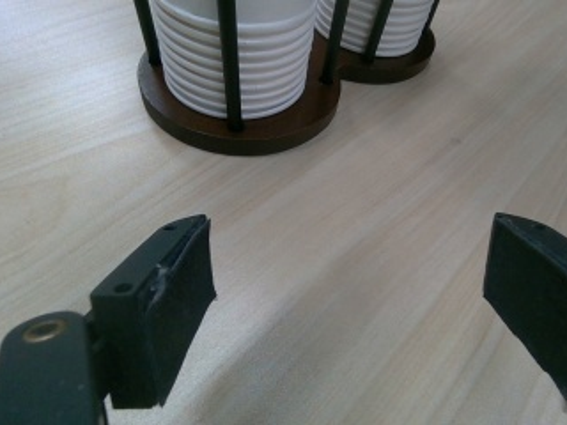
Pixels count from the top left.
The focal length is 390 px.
Query: Estimate how far from the lens the dark wooden holder seen at (238,133) is. I need it in centimetres.
Result: 18.2 cm
Query: Which of the point at (520,115) and the point at (271,383) is at the greater distance from the camera?
Result: The point at (520,115)
Query: Can you tell how far the point at (68,277) is from the camera in centimetres?
Result: 14.5 cm
Query: What is the distance between the camera and the point at (287,369) in centimetres?
Result: 13.1 cm
